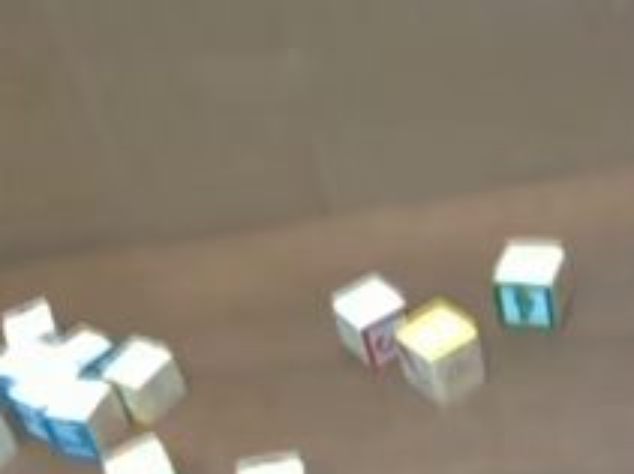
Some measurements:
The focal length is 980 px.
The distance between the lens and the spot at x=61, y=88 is 64.7 cm.
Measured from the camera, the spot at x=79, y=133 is 66.5 cm away.
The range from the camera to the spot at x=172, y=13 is 60.7 cm.
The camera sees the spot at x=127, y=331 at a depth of 60.8 cm.
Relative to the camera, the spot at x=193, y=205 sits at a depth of 68.6 cm.
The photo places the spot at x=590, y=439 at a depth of 44.3 cm.
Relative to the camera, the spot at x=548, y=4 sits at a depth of 57.6 cm.
